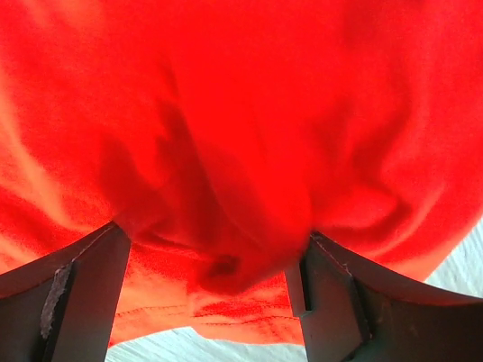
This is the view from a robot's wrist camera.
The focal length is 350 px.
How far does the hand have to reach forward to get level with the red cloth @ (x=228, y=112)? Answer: Roughly 9 mm.
